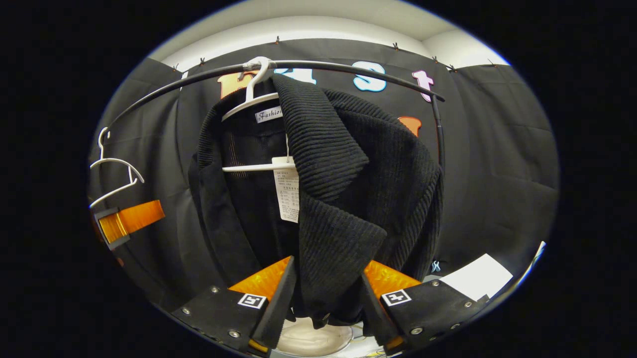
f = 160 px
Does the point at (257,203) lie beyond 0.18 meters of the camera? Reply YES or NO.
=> YES.
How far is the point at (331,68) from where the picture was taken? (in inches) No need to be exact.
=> About 8 inches.
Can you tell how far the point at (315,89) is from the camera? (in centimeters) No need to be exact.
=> About 13 centimeters.
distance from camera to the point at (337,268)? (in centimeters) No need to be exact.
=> About 10 centimeters.
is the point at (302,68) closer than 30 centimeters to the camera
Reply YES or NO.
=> YES.
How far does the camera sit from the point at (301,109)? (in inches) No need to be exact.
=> About 5 inches.
